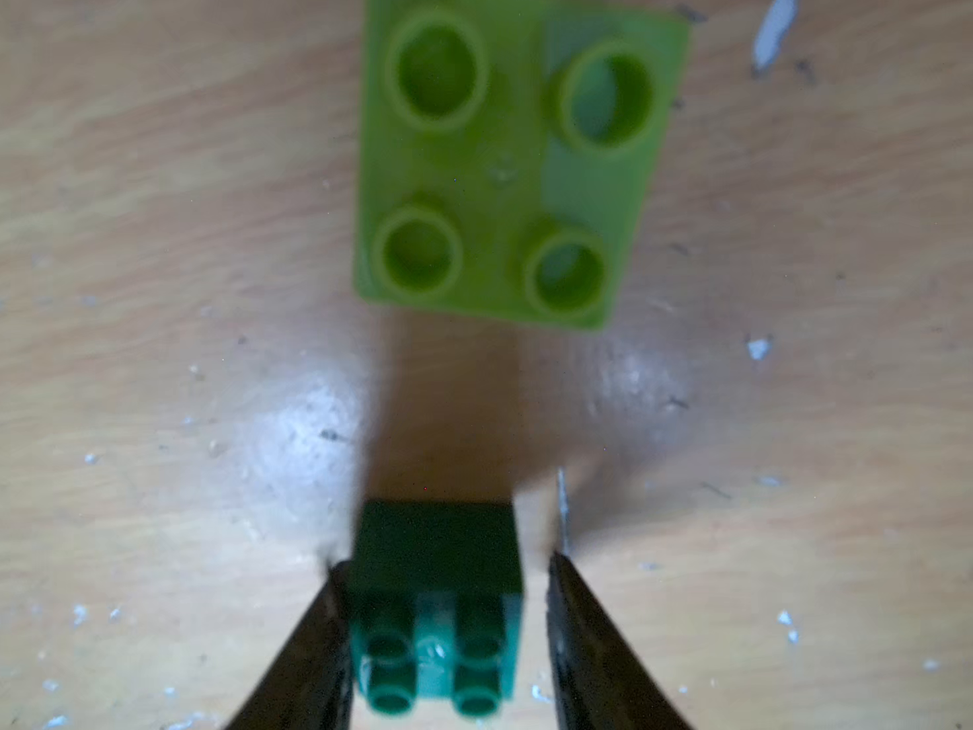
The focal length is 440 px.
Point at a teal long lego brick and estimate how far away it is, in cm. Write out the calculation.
Location: (435, 563)
Edge pixels: (350, 607), (521, 612)
Size in the image = sqrt((521 - 350)^2 + (612 - 607)^2) = 171 px
Real size: about 3.1 cm
Depth = focal length * real size / size in the image = 440 * 3.1 / 171 = 8.0 cm
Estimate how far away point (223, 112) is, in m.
0.06
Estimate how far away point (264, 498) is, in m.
0.09
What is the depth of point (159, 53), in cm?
6.1
